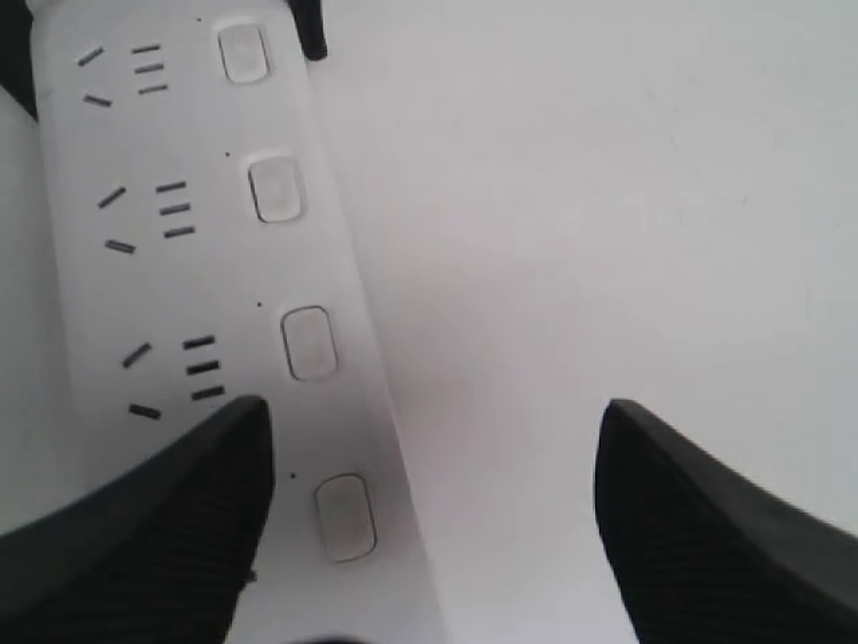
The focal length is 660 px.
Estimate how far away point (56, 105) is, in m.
0.172
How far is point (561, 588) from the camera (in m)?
0.176
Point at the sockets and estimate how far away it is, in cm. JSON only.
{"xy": [166, 376], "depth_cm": 15.4}
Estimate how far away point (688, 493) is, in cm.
8.4
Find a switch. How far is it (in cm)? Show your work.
Location: (342, 517)
Edges: (337, 476), (352, 559)
Span in the image = √((352 - 337)² + (559 - 476)²) = 84 px
True span ≈ 1.8 cm
Depth = focal length · true span / span in the image = 660 · 1.8 / 84 = 14.1 cm
